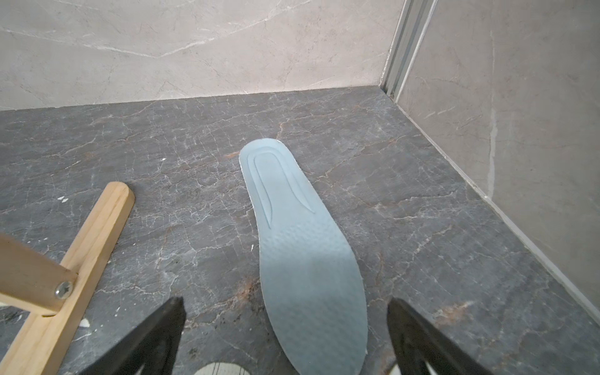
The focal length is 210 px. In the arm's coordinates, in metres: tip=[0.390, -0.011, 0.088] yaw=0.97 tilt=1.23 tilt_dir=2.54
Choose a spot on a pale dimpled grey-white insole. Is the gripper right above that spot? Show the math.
Pale dimpled grey-white insole: pixel (311, 280)
Going straight down, the gripper lands at: (289, 343)
Error right in the image: about 0.019 m
Error up in the image: about 0.042 m
Image right, in the arm's axes = (cos(yaw), sin(yaw)) = (cos(0.97), sin(0.97)) = (0.565, 0.825)
Image up, in the arm's axes = (-sin(yaw), cos(yaw)) = (-0.825, 0.565)
Move = error right * image right + error up * image up = 0.019 * (0.565, 0.825) + 0.042 * (-0.825, 0.565) = (-0.024, 0.039) m
Goal = tip + move = (0.390, -0.011) + (-0.024, 0.039) = (0.366, 0.028) m
Length of the move = sqrt((-0.024)^2 + 0.039^2) = 0.046 m
Lined up (within 0.02 m)? 0.046 >= 0.02, so no
